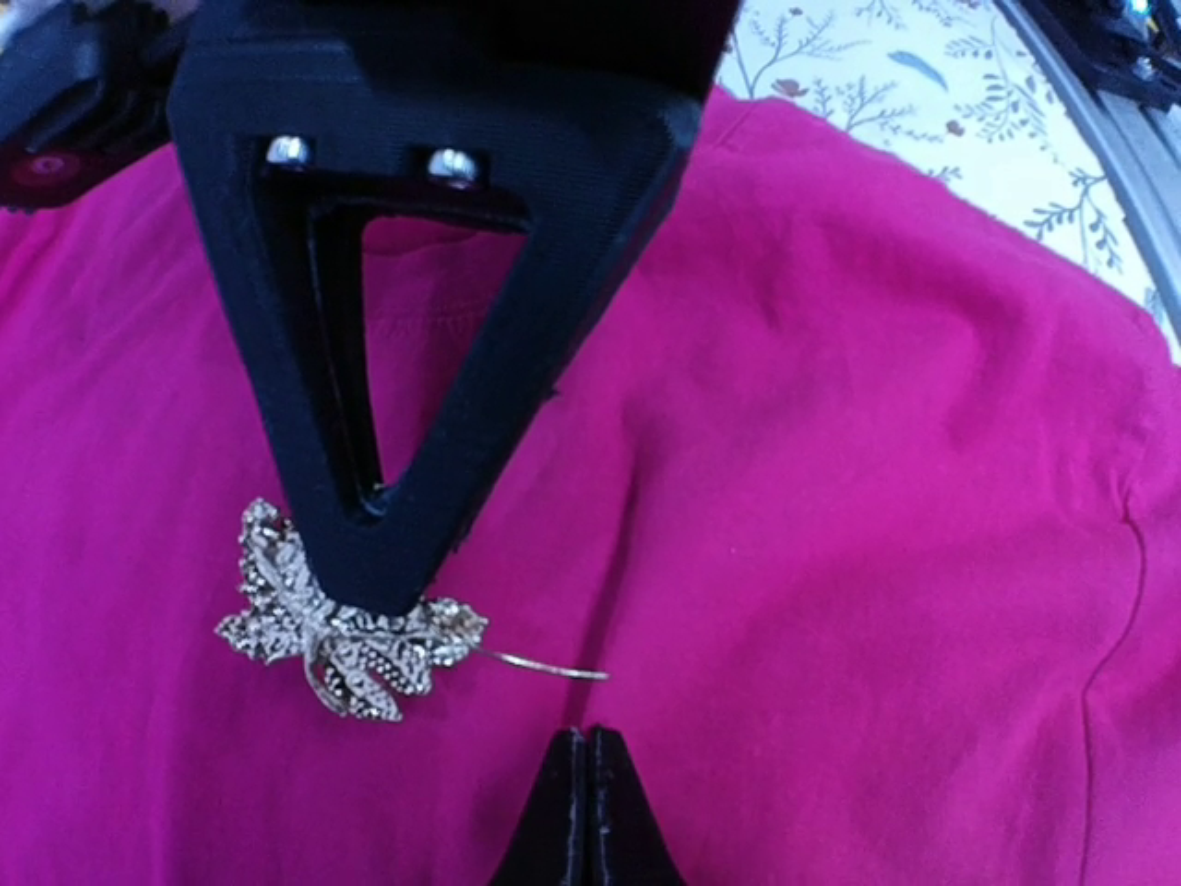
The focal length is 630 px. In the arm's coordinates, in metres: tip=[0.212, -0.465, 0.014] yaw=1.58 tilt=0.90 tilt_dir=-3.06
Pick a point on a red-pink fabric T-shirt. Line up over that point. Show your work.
Red-pink fabric T-shirt: pixel (842, 493)
Going straight down, the gripper lands at: (591, 751)
Error right in the image ≈ 0.048 m
Error up in the image ≈ 0.046 m
Image right, in the arm's axes = (cos(yaw), sin(yaw)) = (cos(1.58), sin(1.58)) = (-0.009, 1.000)
Image up, in the arm's axes = (-sin(yaw), cos(yaw)) = (-1.000, -0.009)
Move = error right × image right + error up × image up = 0.048 × (-0.009, 1.000) + 0.046 × (-1.000, -0.009) = (-0.046, 0.048) m
Goal = tip + move = (0.212, -0.465) + (-0.046, 0.048) = (0.166, -0.417) m
Distance to move = √((-0.046)² + 0.048²) = 0.066 m
Lined up to begin with (within 0.02 m)? 0.066 ≥ 0.02, so no
